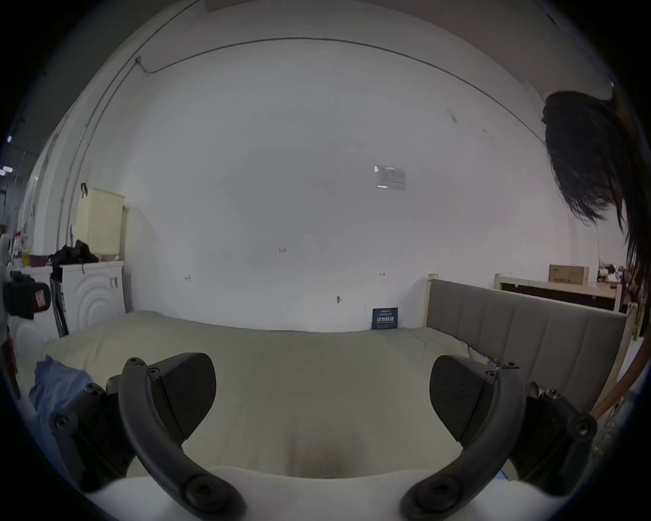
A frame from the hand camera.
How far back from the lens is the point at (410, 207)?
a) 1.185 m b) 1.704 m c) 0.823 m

a

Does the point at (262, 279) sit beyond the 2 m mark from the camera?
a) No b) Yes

a

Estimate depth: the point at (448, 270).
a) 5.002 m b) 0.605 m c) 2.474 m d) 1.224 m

d

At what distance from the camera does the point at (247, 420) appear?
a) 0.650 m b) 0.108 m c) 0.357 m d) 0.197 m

c

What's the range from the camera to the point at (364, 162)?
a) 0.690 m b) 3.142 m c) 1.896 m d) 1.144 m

d

